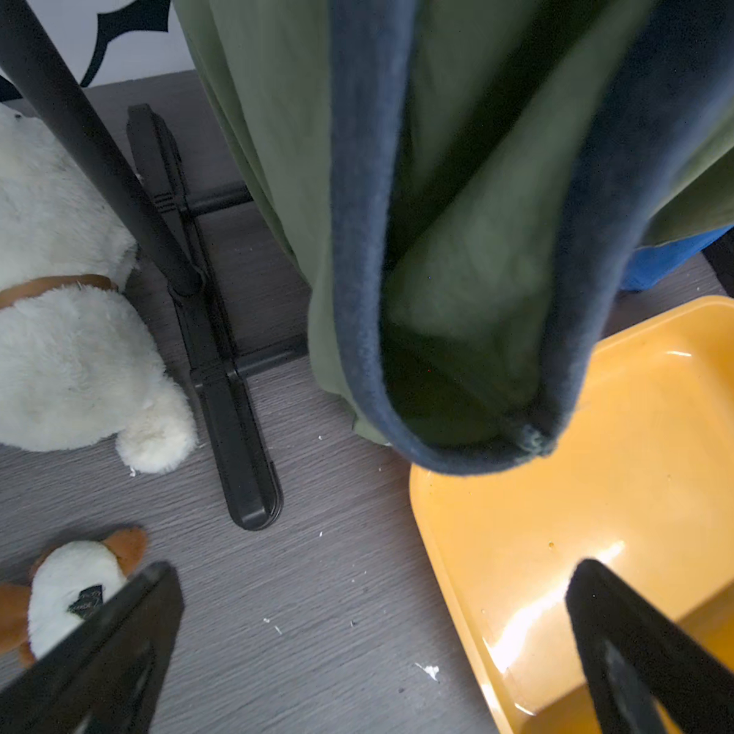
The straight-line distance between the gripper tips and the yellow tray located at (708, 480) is 43 centimetres.
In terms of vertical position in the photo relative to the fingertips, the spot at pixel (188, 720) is further down.
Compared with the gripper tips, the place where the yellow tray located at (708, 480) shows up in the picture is higher.
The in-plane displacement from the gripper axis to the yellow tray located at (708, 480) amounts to 31 centimetres right and 18 centimetres down.
